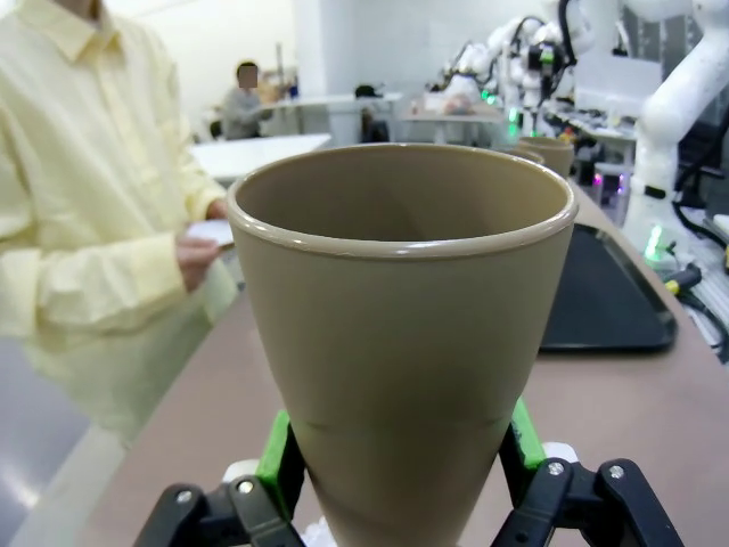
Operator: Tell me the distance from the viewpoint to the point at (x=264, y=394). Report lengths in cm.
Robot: 36.6 cm
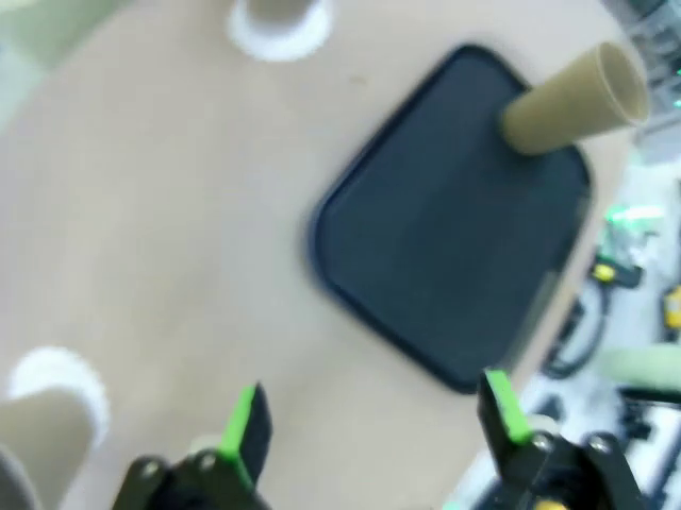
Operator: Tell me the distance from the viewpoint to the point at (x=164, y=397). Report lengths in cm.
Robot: 29.0 cm
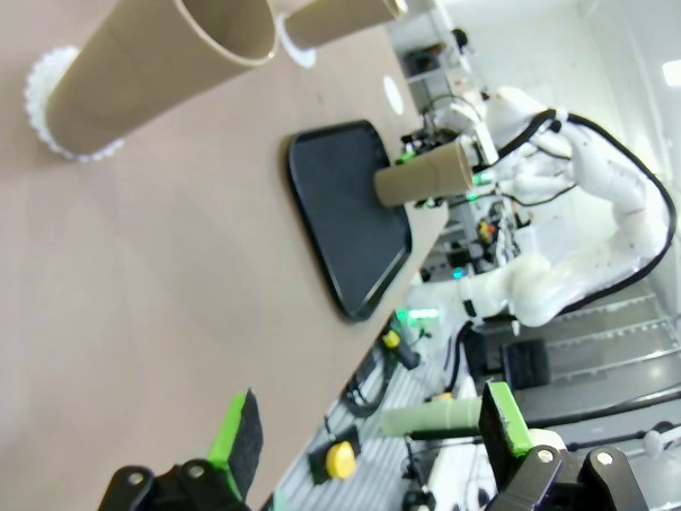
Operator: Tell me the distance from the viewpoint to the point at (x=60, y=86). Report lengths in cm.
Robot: 20.7 cm
